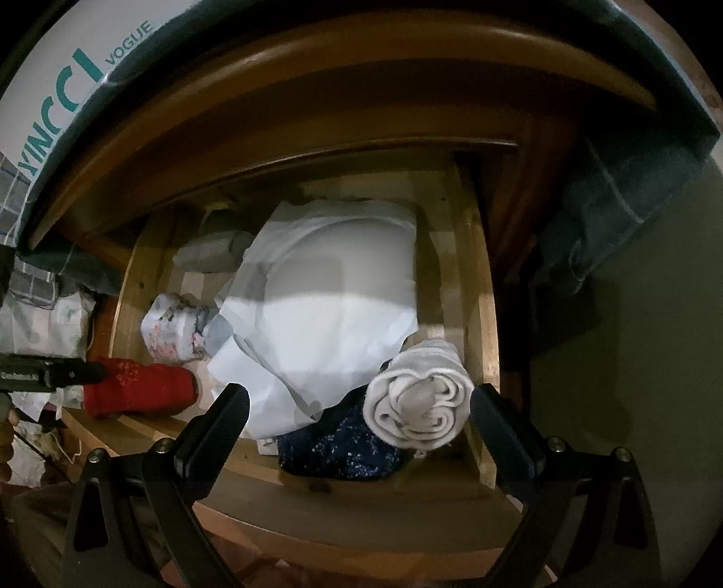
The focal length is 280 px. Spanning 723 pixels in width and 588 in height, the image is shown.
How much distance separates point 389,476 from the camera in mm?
140

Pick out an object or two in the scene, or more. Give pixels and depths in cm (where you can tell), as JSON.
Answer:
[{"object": "big white cloth", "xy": [326, 307], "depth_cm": 17.7}, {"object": "rolled white-grey garment", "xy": [420, 397], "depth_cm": 13.2}, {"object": "dark towel", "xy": [632, 190]}, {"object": "wooden drawer", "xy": [478, 280], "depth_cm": 15.9}, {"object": "white bag", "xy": [53, 91]}]

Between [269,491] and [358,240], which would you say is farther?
[358,240]

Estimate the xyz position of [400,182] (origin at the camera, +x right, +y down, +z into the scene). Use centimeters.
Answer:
(4.2, -13.2, 27.3)

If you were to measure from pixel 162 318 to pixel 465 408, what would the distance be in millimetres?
293

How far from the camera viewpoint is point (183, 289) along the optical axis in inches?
11.63

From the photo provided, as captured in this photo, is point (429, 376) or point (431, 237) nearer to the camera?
point (429, 376)

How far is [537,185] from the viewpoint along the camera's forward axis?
124 millimetres

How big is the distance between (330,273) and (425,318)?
0.303 feet

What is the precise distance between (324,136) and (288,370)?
5.51 inches

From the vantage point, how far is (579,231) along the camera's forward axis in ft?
0.39

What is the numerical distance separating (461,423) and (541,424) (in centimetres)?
25.0

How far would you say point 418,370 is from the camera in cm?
13.5

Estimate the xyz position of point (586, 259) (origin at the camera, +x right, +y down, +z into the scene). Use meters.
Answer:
(0.131, -0.028, 0.120)

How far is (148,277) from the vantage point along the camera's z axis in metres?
0.27

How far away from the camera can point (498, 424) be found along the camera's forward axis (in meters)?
0.08

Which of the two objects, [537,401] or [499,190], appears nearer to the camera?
[499,190]

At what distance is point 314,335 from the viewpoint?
176 mm
